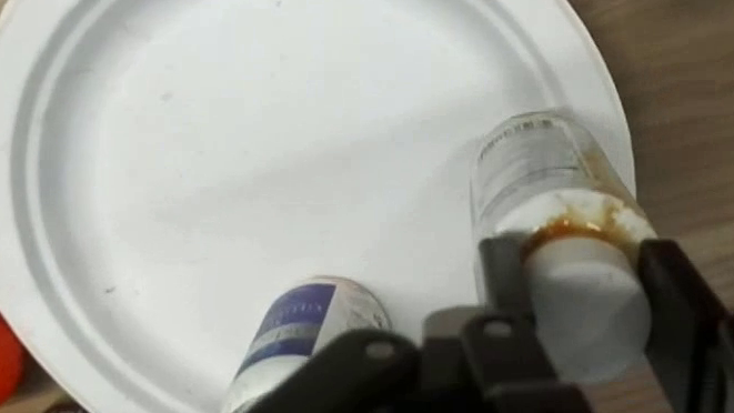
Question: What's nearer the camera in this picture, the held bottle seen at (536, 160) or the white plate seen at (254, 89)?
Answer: held bottle

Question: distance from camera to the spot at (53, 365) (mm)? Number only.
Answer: 296

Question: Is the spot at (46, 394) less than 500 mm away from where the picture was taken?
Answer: Yes.

